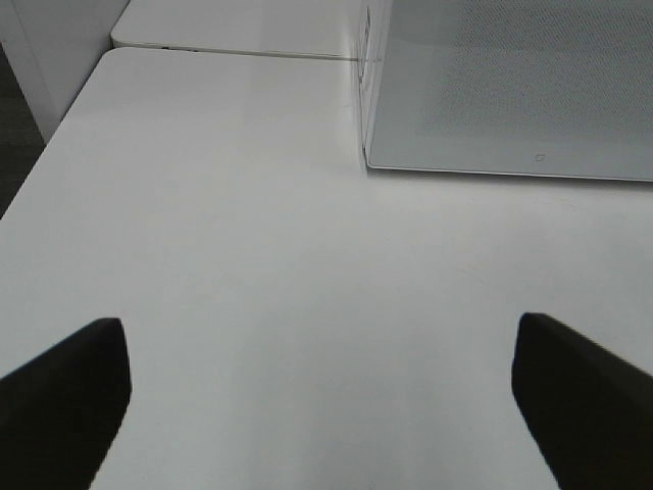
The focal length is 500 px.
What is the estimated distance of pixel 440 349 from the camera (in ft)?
1.26

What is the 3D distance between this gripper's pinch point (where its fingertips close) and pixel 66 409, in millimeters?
55

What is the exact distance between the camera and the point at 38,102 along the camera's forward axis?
1.806 feet

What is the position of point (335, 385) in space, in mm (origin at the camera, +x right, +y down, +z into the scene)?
(8, 117, 364)

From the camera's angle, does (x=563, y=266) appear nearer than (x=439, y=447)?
No

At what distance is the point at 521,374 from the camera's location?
0.388ft

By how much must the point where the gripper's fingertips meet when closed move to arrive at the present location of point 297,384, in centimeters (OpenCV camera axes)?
(-2.0, 8.5, 24.3)

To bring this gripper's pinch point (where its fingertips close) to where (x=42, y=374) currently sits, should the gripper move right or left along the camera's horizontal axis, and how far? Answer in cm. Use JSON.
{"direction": "left", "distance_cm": 5.0}

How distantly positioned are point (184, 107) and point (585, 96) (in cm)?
41.4

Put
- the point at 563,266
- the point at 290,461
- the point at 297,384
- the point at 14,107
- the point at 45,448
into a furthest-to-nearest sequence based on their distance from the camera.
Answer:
the point at 14,107 → the point at 563,266 → the point at 297,384 → the point at 290,461 → the point at 45,448

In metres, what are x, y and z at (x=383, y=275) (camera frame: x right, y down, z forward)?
(0.050, 0.045, 0.431)

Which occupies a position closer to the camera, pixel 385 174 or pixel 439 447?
pixel 439 447

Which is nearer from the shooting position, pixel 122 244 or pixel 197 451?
pixel 197 451

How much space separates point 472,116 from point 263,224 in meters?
0.21

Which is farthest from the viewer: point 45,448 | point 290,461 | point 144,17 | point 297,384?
point 144,17

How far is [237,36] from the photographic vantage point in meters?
0.70

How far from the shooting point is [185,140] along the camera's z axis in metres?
0.55

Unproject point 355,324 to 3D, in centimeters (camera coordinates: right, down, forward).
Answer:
(2.4, 8.0, 39.8)

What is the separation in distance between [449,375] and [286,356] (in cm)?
12.1

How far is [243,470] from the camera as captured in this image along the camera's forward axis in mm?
323

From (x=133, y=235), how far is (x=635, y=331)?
1.397 feet

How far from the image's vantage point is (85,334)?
105 mm

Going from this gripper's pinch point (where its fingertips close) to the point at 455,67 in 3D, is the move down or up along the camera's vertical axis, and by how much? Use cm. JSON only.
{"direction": "up", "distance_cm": 15.7}

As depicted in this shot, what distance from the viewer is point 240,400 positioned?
35.4cm

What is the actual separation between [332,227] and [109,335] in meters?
0.36

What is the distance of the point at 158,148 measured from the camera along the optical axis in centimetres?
53.6

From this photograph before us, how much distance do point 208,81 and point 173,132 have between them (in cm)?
10.4
